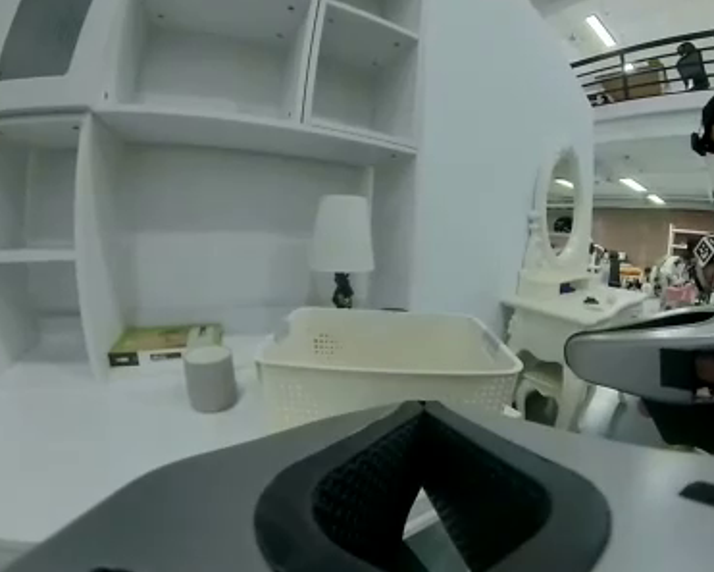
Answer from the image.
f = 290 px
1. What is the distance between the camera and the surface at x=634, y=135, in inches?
85.5 in
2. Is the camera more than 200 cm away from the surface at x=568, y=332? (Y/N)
N
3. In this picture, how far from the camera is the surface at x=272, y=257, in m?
0.835 m
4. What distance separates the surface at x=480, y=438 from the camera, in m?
0.078 m
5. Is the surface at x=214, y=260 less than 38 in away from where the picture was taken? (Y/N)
Y
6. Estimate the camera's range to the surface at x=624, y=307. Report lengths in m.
1.042 m
